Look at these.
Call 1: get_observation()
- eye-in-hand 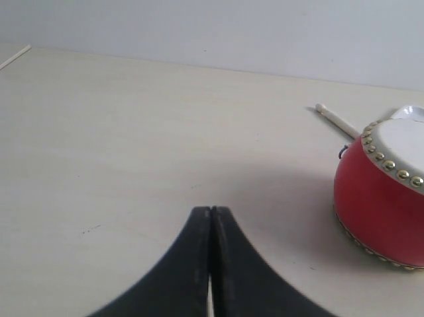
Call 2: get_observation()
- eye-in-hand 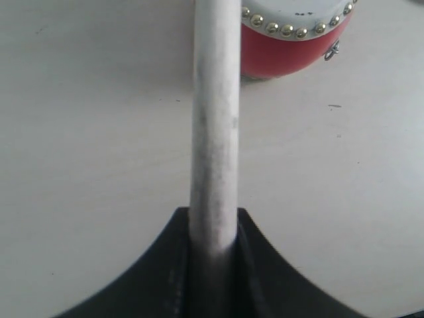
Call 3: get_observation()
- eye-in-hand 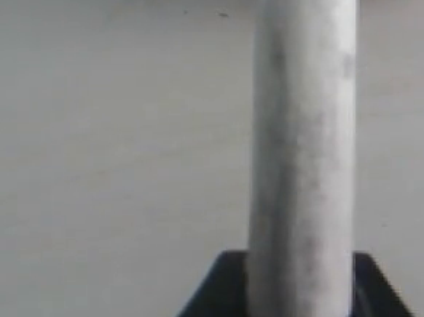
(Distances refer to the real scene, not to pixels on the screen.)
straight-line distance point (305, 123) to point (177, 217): 9.1 inches.
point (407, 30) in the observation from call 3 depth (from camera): 12.8 inches.
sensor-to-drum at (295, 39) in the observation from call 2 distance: 9.6 inches.
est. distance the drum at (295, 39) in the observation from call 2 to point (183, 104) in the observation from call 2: 5.0 inches.
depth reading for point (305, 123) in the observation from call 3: 3.5 inches.
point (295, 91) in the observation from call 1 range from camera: 24.4 inches.
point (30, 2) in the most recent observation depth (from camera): 12.9 inches.
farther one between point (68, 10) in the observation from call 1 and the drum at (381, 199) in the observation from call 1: Point (68, 10) in the observation from call 1.
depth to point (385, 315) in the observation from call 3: 3.7 inches.
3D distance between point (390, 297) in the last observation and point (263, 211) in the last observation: 0.9 inches.
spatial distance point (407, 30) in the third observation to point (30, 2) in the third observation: 6.8 inches.
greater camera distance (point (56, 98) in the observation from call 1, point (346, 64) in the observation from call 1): Point (346, 64) in the observation from call 1.
